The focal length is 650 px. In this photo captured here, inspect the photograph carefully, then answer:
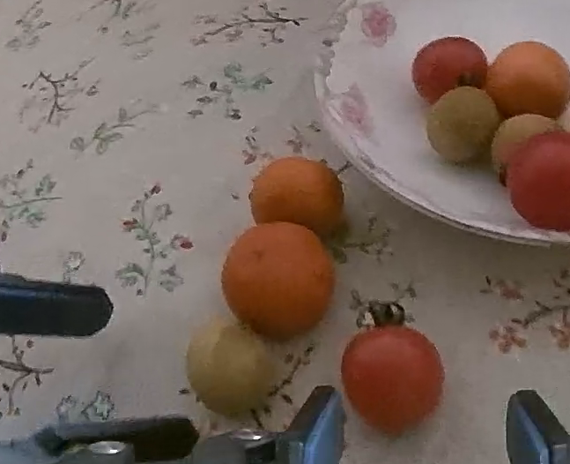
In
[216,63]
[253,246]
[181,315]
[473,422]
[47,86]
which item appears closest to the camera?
[473,422]

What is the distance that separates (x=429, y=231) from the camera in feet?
0.728

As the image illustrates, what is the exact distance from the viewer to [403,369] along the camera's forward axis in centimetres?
17.2

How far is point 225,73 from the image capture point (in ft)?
1.007

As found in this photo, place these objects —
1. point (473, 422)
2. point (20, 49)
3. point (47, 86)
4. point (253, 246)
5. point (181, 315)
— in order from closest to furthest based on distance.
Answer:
point (473, 422) → point (253, 246) → point (181, 315) → point (47, 86) → point (20, 49)

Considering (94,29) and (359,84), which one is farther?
(94,29)

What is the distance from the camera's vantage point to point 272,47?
0.310m

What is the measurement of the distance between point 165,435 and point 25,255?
0.129 meters

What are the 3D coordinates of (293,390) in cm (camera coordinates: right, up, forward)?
(0.2, -4.9, 20.2)

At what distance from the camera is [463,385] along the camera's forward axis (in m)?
0.187

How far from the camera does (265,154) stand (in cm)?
26.7

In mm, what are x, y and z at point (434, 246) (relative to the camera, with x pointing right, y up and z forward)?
(50, -5, 218)

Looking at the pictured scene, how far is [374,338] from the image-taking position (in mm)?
179

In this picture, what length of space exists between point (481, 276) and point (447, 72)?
0.252 ft

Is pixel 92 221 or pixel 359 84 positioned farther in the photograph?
pixel 92 221

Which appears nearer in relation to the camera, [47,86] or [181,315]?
[181,315]

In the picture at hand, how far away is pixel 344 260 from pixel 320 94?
59mm

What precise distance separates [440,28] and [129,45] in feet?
0.553

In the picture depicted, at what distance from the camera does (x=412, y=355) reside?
0.568ft

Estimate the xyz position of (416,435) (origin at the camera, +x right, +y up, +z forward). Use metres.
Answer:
(0.037, -0.059, 0.182)

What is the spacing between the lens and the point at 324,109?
0.224 metres

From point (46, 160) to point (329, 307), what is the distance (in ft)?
0.550

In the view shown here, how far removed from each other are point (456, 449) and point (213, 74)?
0.682ft
